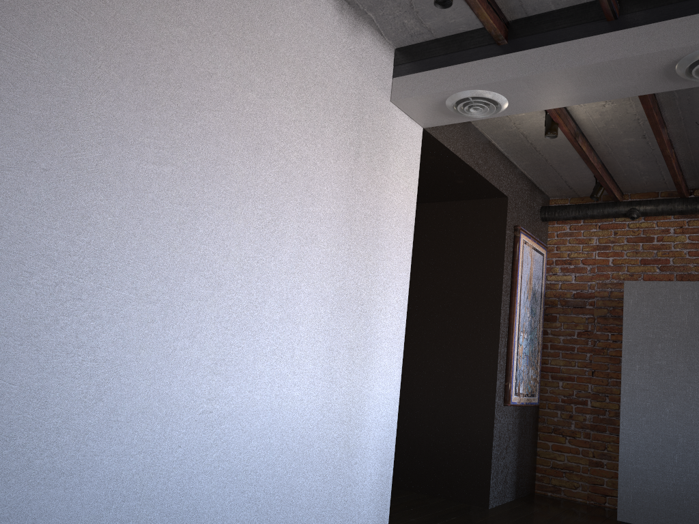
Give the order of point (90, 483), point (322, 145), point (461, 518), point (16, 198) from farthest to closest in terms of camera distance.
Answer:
point (461, 518), point (322, 145), point (90, 483), point (16, 198)

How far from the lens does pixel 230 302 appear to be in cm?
235

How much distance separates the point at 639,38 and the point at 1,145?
2532mm

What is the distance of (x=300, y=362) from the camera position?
2.70 metres

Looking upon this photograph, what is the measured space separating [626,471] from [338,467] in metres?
2.60

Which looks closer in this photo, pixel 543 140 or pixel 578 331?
pixel 543 140

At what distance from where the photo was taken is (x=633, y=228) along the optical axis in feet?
17.6

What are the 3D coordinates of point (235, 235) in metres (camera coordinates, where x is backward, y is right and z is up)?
(-2.38, -0.45, 0.12)

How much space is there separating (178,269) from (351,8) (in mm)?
1712

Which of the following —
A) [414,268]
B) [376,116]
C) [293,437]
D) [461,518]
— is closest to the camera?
[293,437]

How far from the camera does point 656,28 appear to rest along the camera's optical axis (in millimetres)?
2626

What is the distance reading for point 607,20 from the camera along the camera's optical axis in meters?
2.75

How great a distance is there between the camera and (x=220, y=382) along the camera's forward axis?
2.31 metres

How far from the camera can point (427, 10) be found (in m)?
3.02

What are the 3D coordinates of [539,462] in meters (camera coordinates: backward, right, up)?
(-5.44, 1.71, -1.77)

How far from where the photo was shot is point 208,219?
7.41 feet

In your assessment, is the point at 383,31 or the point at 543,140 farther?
the point at 543,140

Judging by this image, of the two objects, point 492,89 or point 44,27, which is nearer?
point 44,27

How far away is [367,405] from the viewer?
315cm

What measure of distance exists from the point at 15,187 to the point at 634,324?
4.28 metres

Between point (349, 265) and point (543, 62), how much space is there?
134cm

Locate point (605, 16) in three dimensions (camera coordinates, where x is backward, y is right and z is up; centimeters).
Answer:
(-271, 115, 112)

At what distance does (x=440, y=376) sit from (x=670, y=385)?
167cm
